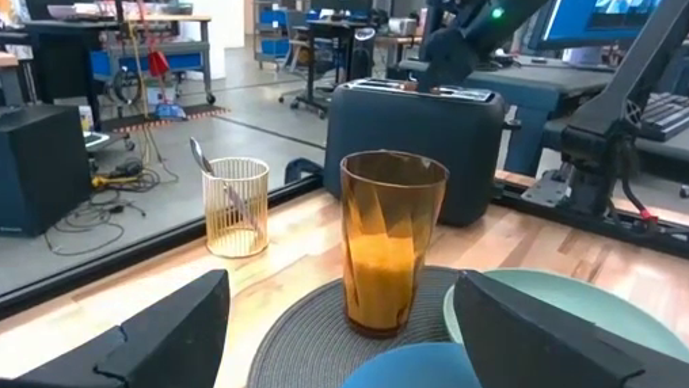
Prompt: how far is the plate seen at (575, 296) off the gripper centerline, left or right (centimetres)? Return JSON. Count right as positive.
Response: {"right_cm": 26.3}

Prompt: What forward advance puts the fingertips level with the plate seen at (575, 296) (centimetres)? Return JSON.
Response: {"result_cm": 28.8}

